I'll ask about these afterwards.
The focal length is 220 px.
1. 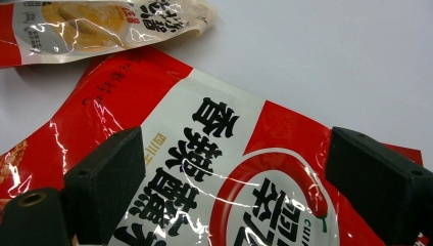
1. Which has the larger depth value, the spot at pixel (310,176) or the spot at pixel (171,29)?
the spot at pixel (171,29)
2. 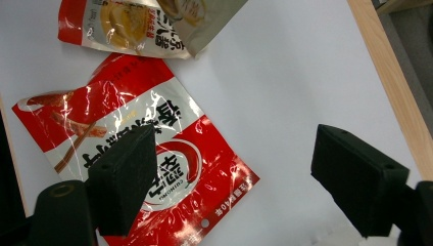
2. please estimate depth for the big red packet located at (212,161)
approx. 10.1 inches
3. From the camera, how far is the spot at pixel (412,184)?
approx. 13.0 inches
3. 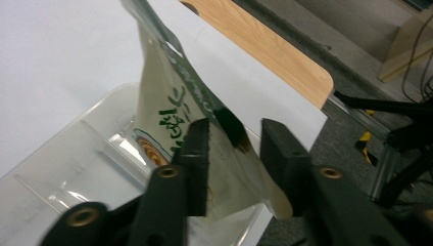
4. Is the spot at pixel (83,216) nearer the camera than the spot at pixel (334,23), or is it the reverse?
the spot at pixel (83,216)
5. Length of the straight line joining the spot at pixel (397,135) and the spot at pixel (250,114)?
approx. 43.9 inches
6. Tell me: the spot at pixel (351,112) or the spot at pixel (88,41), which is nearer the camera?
the spot at pixel (88,41)
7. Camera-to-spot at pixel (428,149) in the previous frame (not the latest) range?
approx. 15.1 inches
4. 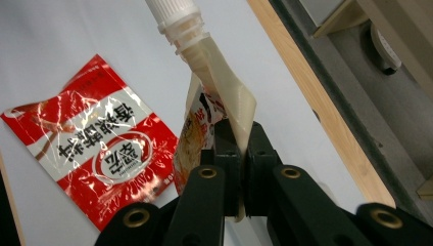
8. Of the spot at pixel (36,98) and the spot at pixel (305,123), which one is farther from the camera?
the spot at pixel (305,123)
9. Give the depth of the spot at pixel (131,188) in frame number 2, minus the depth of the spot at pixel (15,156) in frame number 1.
-0.8 inches
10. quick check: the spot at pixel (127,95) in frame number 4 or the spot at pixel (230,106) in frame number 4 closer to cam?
the spot at pixel (230,106) in frame number 4
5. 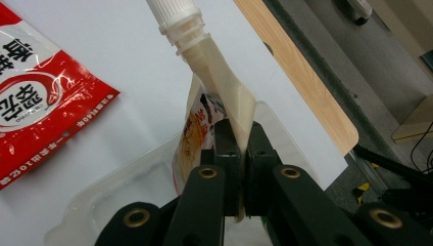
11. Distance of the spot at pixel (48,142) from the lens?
approx. 9.5 inches
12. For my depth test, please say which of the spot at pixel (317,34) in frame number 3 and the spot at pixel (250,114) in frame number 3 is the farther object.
the spot at pixel (317,34) in frame number 3
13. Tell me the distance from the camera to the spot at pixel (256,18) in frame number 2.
approx. 12.5 inches
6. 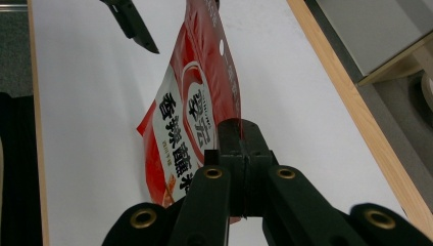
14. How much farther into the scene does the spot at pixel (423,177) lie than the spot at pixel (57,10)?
approx. 35.3 inches
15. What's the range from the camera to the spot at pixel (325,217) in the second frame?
approx. 11.2 inches
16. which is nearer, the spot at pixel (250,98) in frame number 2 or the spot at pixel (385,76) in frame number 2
the spot at pixel (250,98) in frame number 2
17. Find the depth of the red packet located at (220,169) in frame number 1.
approx. 4.9 inches
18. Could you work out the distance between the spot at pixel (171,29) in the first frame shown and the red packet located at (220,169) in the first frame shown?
approx. 4.4 inches
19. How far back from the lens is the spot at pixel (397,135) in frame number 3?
approx. 40.6 inches
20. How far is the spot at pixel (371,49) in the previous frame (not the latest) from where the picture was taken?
approx. 59.5 inches
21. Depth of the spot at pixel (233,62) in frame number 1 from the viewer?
approx. 7.0 inches
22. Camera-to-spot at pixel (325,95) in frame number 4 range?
approx. 20.1 inches
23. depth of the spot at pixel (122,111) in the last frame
approx. 12.1 inches
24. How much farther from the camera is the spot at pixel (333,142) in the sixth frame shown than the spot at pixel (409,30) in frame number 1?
6.1 inches
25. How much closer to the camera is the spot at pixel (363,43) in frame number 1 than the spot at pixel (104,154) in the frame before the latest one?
2.2 inches
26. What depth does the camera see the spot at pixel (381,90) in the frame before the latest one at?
approx. 55.5 inches
